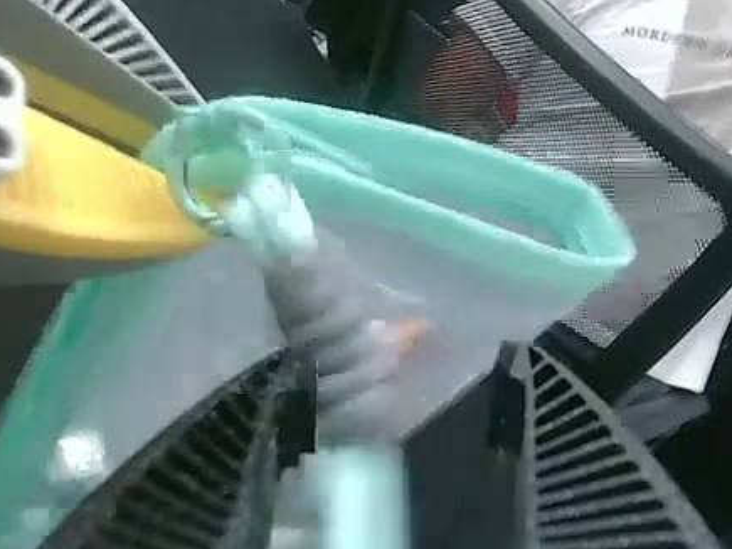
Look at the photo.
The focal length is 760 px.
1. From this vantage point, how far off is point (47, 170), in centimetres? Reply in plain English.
Point (47, 170) sits 12.1 cm from the camera.
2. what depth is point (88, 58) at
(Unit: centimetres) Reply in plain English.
The camera sees point (88, 58) at a depth of 15.3 cm.
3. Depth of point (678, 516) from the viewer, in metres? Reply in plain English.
Relative to the camera, point (678, 516) sits at a depth of 0.089 m.
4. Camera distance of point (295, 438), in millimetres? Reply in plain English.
Point (295, 438) sits 120 mm from the camera.
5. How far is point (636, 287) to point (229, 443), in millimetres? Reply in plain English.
The distance of point (636, 287) from point (229, 443) is about 627 mm.
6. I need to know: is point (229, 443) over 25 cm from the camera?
no
